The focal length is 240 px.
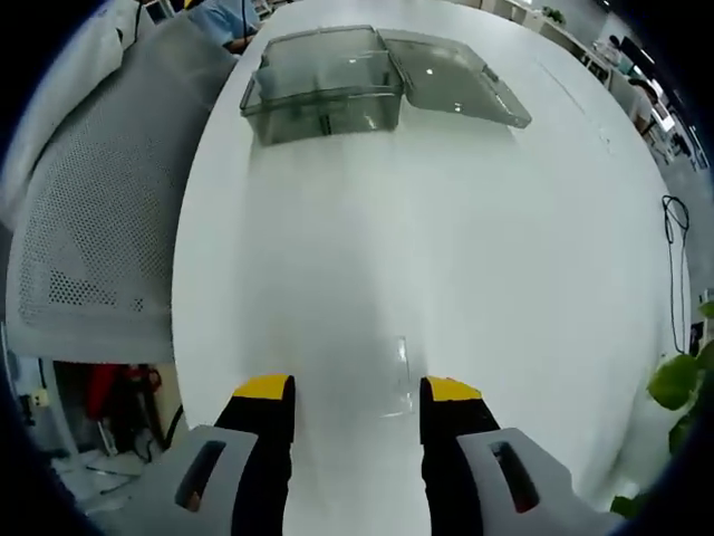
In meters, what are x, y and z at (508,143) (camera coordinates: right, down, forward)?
(0.139, -0.120, 0.161)

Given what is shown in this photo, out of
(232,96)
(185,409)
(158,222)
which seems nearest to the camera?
(185,409)

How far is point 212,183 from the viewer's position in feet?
0.527

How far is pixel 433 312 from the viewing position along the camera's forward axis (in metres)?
0.134

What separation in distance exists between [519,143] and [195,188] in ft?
0.985

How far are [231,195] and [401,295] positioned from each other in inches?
5.66

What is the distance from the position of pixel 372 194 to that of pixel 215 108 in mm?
225

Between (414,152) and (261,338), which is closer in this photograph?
(261,338)

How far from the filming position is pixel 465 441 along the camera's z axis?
5.3cm

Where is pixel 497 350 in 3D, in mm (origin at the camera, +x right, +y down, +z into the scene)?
(89, 49, 126)

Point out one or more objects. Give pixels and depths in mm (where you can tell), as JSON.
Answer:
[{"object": "table", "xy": [335, 246], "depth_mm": 144}, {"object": "divider", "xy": [394, 374], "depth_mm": 127}, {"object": "lid", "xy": [451, 72]}, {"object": "box", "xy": [324, 116], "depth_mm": 134}]

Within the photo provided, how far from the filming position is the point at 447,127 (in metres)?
0.164

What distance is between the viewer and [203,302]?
0.140 m

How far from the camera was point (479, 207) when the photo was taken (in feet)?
0.482

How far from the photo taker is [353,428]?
0.120 m

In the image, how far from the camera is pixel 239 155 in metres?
0.165

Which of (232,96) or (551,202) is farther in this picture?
(232,96)

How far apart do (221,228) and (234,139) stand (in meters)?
0.094
